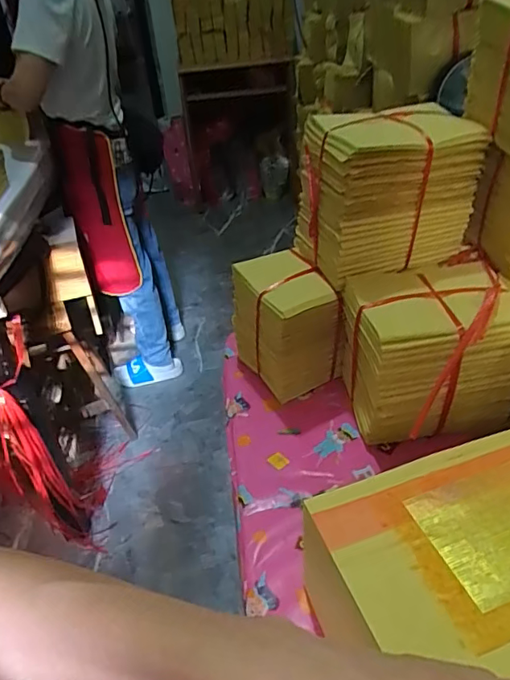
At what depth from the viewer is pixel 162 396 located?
5.873 ft

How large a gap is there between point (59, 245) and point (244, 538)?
111.6 centimetres

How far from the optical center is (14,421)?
108.8 centimetres

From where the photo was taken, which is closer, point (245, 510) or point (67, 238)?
point (245, 510)

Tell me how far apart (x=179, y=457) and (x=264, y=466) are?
1.051 m

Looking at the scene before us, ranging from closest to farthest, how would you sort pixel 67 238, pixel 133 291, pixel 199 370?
1. pixel 67 238
2. pixel 133 291
3. pixel 199 370

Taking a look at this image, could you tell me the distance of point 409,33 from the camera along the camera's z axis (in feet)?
3.743

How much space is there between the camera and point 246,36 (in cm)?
224.3

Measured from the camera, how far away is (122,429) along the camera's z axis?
5.420 ft

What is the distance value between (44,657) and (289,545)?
263 millimetres

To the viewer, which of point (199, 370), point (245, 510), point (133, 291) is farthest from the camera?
point (199, 370)

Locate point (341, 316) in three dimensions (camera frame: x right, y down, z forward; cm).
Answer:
(10.0, -2.7, 60.3)

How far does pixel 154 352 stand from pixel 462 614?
1512 mm

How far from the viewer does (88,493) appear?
149.3 centimetres

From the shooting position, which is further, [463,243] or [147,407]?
[147,407]

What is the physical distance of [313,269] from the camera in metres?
0.621

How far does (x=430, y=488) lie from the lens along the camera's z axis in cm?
40.2

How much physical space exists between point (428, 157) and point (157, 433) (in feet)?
4.358

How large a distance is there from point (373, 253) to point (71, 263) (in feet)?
3.477

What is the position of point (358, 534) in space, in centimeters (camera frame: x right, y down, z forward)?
(7.4, 13.9, 37.5)

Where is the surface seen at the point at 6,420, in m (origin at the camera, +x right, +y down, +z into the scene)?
(-0.523, 0.170, 1.102)

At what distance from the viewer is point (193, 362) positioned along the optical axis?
1890mm
